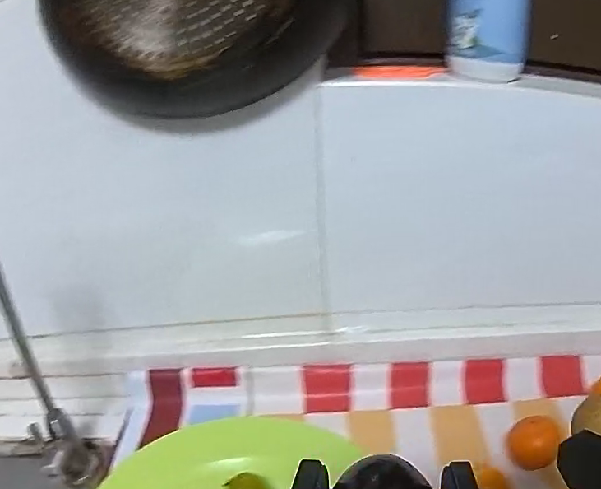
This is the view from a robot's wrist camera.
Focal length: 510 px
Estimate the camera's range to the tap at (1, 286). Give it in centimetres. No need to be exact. 30
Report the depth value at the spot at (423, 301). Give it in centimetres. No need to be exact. 41
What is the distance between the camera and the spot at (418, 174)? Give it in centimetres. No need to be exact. 37
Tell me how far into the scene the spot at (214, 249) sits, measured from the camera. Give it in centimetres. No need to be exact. 40
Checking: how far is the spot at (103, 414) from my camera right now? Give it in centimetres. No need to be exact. 41
